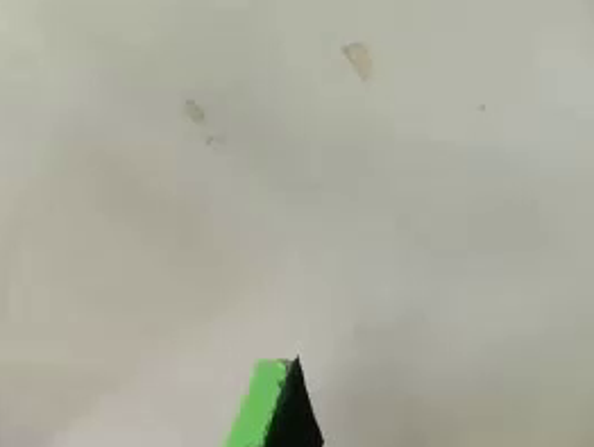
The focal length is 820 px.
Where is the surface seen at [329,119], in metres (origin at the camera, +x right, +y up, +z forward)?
(0.010, 0.034, 0.264)

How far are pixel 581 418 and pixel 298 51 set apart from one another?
149 millimetres

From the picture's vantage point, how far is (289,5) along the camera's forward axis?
27.0cm

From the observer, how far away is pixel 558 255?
0.236 meters

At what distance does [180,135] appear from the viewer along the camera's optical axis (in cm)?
28.5

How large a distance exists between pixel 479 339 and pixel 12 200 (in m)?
0.187

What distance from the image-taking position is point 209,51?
0.281m

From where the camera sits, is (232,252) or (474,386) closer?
(474,386)

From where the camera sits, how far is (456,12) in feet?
0.814

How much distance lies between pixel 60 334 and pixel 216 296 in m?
0.071

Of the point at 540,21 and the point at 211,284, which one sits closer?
the point at 540,21

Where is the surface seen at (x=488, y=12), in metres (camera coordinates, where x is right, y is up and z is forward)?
(0.059, 0.066, 0.244)

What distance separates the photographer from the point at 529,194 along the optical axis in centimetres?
24.0

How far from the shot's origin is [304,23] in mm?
267

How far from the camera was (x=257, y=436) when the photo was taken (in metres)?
0.127

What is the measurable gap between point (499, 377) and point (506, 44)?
0.340 ft

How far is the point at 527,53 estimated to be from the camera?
0.786 feet

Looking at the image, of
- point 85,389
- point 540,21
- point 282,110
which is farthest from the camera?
point 85,389

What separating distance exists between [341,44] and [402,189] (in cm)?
5.2

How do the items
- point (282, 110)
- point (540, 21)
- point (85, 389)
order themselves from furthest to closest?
point (85, 389) → point (282, 110) → point (540, 21)

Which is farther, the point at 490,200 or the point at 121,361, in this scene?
the point at 121,361

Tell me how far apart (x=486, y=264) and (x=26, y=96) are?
7.43 inches

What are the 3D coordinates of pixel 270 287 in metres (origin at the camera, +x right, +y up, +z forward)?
(-0.009, -0.021, 0.271)
